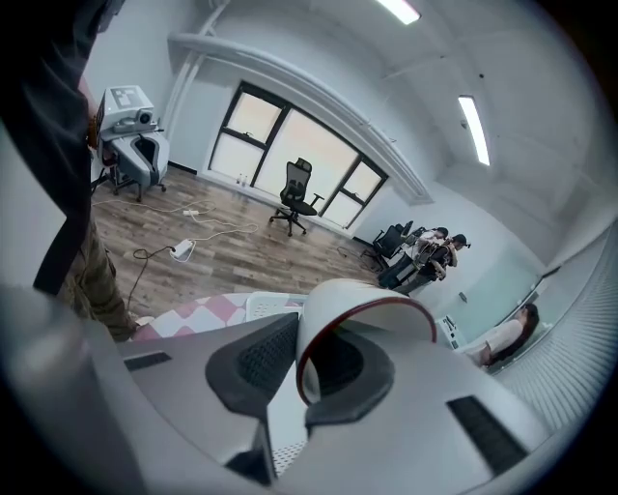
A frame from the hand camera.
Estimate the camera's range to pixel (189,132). Pixel (189,132) sits about 1.79 m away.
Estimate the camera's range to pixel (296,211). Pixel (296,211) sits about 2.20 m away.
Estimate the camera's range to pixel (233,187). Pixel (233,187) sits about 2.55 m away.
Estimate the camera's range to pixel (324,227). Pixel (324,227) sits about 3.42 m away.
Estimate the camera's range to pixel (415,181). Pixel (415,181) sits about 2.53 m away.
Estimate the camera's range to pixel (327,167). Pixel (327,167) sits about 2.86 m away.
